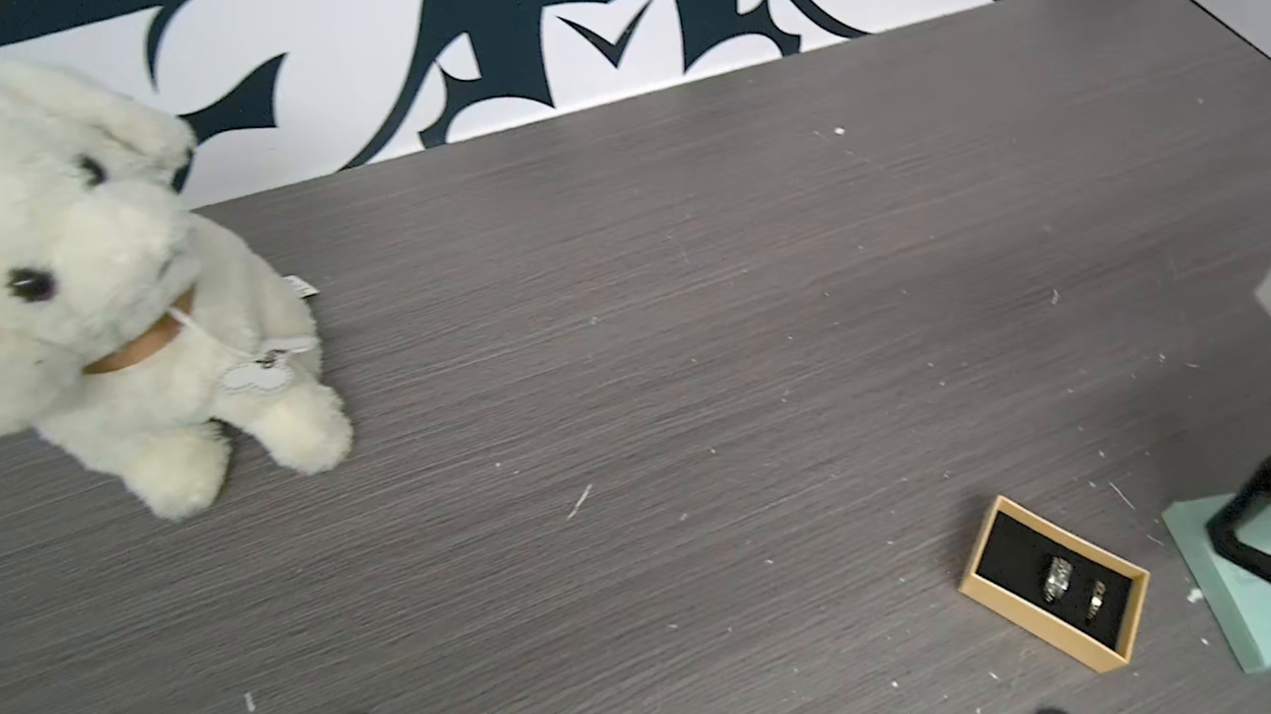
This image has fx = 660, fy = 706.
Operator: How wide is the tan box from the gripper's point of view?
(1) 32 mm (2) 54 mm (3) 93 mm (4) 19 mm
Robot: (2) 54 mm
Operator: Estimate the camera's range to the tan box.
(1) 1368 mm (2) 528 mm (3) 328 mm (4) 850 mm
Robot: (3) 328 mm
